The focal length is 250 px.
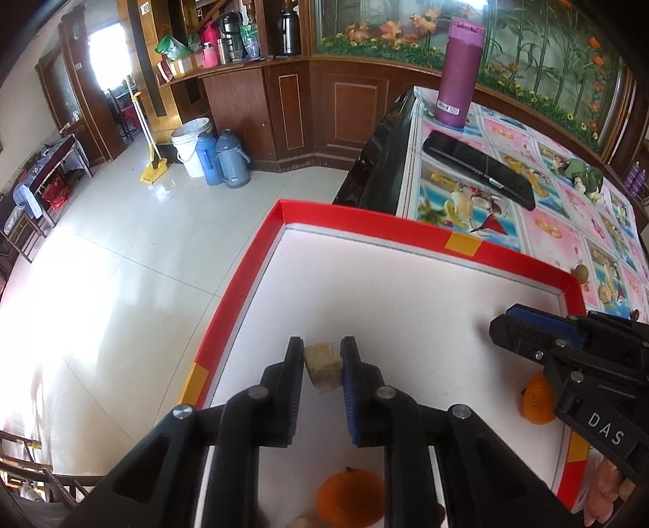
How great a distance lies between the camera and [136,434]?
68.9 cm

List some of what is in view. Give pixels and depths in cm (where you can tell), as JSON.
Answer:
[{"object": "orange", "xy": [351, 498]}, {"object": "floor", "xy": [133, 264], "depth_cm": 114.2}]

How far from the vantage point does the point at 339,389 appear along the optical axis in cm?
12.6

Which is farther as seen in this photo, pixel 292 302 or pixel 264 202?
pixel 264 202

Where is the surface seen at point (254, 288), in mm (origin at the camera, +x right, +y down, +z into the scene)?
(-43, 5, 159)

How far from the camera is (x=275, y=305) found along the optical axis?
0.155 metres

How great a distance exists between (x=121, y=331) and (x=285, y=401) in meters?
1.317

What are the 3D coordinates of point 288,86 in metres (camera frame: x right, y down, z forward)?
(-0.170, -1.008, 1.009)

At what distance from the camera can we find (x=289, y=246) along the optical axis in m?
0.177

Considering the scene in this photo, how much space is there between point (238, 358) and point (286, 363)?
0.054 m

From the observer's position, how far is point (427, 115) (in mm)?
345

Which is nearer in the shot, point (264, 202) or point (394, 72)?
point (394, 72)

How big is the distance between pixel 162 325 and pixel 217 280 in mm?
342

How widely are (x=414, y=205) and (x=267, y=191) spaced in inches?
51.13

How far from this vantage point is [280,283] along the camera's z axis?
163 mm

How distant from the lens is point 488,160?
0.844 feet

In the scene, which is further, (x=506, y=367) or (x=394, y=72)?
(x=394, y=72)

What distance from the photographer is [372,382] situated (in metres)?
0.086
